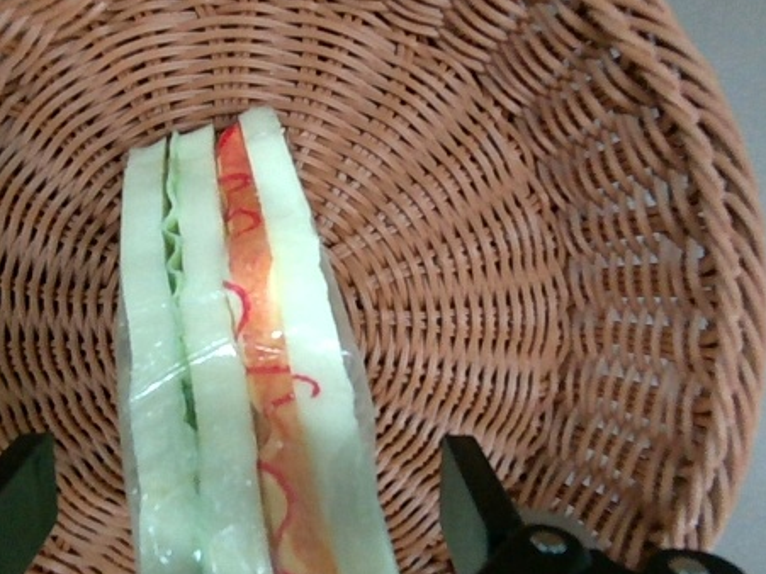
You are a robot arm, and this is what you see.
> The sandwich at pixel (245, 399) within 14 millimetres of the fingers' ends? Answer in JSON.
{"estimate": false}
